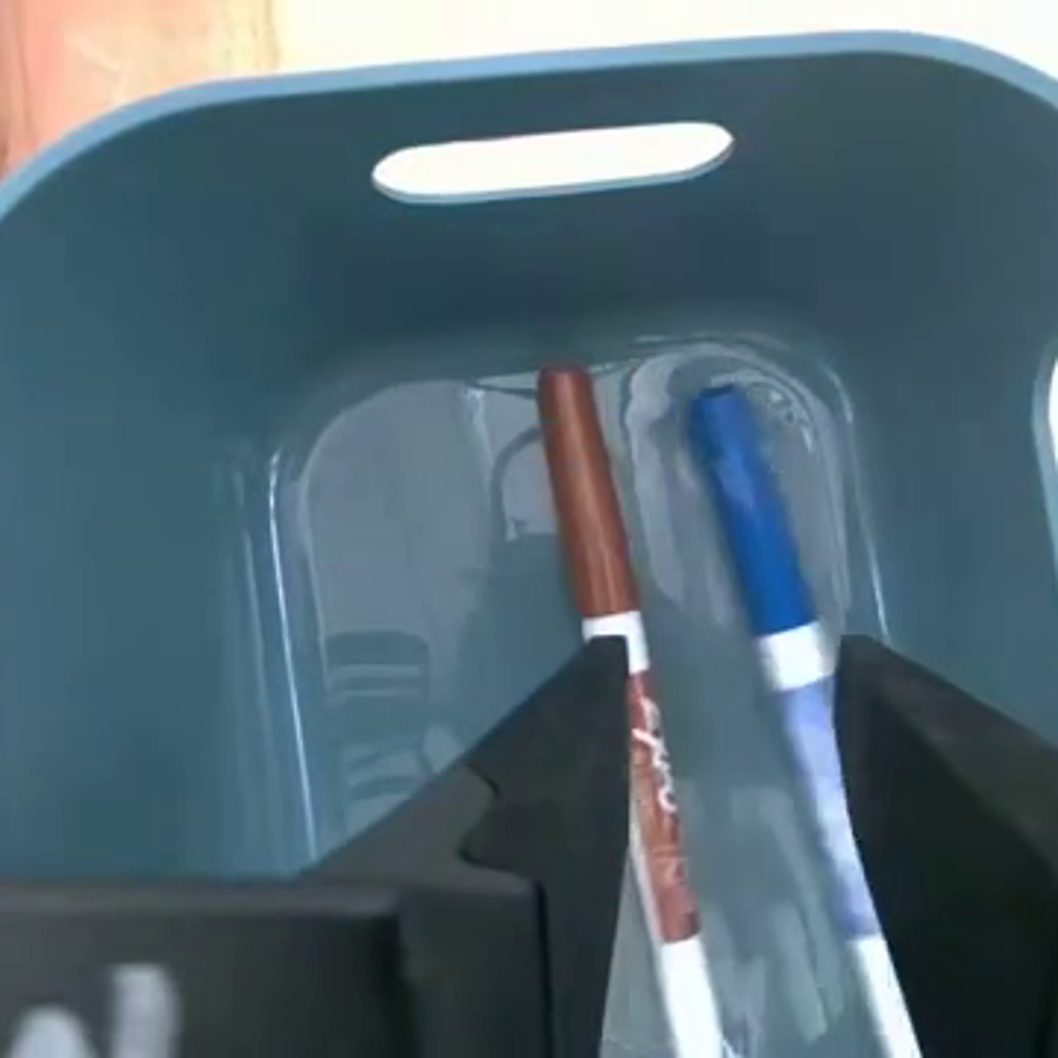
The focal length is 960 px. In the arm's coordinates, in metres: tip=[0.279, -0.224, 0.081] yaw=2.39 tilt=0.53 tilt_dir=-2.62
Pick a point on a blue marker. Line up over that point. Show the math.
Blue marker: pixel (739, 530)
Going straight down, the gripper lands at: (619, 675)
Error right in the picture ≈ 0.020 m
Error up in the picture ≈ 0.026 m
Picture right, in the arm's axes = (cos(yaw), sin(yaw)) = (cos(2.39), sin(2.39)) = (-0.731, 0.683)
Picture up, in the arm's axes = (-sin(yaw), cos(yaw)) = (-0.683, -0.731)
Move = error right · picture right + error up · picture up = 0.020 · (-0.731, 0.683) + 0.026 · (-0.683, -0.731) = (-0.032, -0.005) m
Goal = tip + move = (0.279, -0.224) + (-0.032, -0.005) = (0.247, -0.229) m
Length of the move = √((-0.032)² + (-0.005)²) = 0.032 m
Lined up to begin with (within 0.02 m)? 0.032 ≥ 0.02, so no
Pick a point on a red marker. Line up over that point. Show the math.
Red marker: pixel (592, 530)
Going straight down, the gripper lands at: (619, 675)
Error right in the picture ≈ -0.007 m
Error up in the picture ≈ 0.025 m
Picture right, in the arm's axes = (cos(yaw), sin(yaw)) = (cos(2.39), sin(2.39)) = (-0.731, 0.683)
Picture up, in the arm's axes = (-sin(yaw), cos(yaw)) = (-0.683, -0.731)
Move = error right · picture right + error up · picture up = -0.007 · (-0.731, 0.683) + 0.025 · (-0.683, -0.731) = (-0.012, -0.023) m
Goal = tip + move = (0.279, -0.224) + (-0.012, -0.023) = (0.267, -0.247) m
Length of the move = √((-0.012)² + (-0.023)²) = 0.026 m
Lined up to begin with (within 0.02 m)? 0.026 ≥ 0.02, so no
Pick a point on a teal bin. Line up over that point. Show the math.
Teal bin: pixel (542, 86)
Going straight down, the gripper lands at: (619, 675)
Error right in the picture ≈ -0.022 m
Error up in the picture ≈ 0.064 m
Picture right, in the arm's axes = (cos(yaw), sin(yaw)) = (cos(2.39), sin(2.39)) = (-0.731, 0.683)
Picture up, in the arm's axes = (-sin(yaw), cos(yaw)) = (-0.683, -0.731)
Move = error right · picture right + error up · picture up = -0.022 · (-0.731, 0.683) + 0.064 · (-0.683, -0.731) = (-0.028, -0.062) m
Goal = tip + move = (0.279, -0.224) + (-0.028, -0.062) = (0.251, -0.286) m
Length of the move = √((-0.028)² + (-0.062)²) = 0.068 m
Lined up to begin with (within 0.02 m)? 0.068 ≥ 0.02, so no
